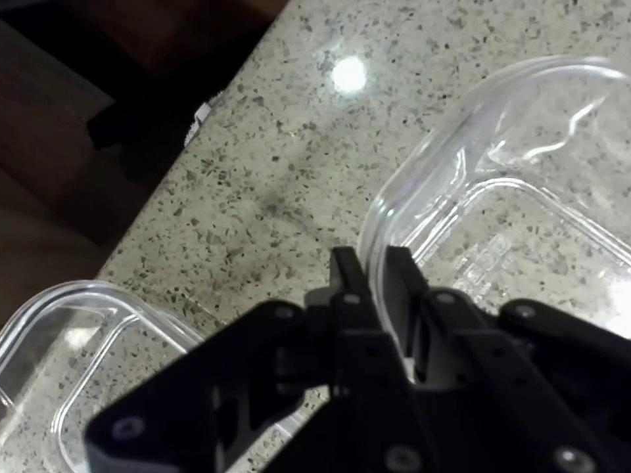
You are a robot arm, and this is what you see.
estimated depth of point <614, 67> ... 24 centimetres.
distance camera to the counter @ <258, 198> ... 26 centimetres.
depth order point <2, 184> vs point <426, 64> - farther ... Point <2, 184>.
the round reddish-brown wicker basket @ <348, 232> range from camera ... Not in this picture.
